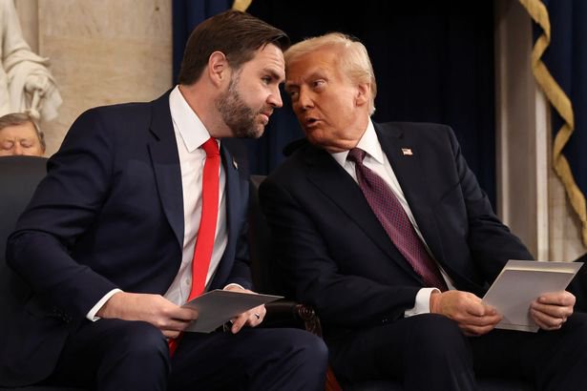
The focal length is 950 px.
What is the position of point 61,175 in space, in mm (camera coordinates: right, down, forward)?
(-571, -48, 2344)

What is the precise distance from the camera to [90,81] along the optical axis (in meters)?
4.67

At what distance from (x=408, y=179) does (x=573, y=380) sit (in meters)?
0.83

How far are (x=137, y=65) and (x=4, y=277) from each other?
2441 mm

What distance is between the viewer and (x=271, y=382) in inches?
89.4

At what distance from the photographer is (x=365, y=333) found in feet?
8.89

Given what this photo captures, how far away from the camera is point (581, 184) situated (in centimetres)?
500

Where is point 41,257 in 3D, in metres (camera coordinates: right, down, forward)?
(-0.58, 0.14, 2.19)

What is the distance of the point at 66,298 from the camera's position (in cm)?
218

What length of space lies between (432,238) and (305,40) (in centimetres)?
83

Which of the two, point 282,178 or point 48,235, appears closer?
point 48,235

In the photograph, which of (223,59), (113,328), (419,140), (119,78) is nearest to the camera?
(113,328)

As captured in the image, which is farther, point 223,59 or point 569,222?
point 569,222

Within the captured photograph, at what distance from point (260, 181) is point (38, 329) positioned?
4.21ft

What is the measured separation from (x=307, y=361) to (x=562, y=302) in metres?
0.72

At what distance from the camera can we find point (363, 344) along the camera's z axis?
2666 millimetres

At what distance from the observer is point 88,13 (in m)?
4.68

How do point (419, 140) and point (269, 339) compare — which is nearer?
point (269, 339)

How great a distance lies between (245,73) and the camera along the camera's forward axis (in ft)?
8.80

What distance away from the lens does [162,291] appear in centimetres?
245

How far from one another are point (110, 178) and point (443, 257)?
107 centimetres

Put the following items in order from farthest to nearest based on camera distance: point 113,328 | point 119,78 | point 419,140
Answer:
point 119,78
point 419,140
point 113,328

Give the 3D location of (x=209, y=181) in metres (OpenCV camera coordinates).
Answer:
(-0.23, -0.04, 2.57)
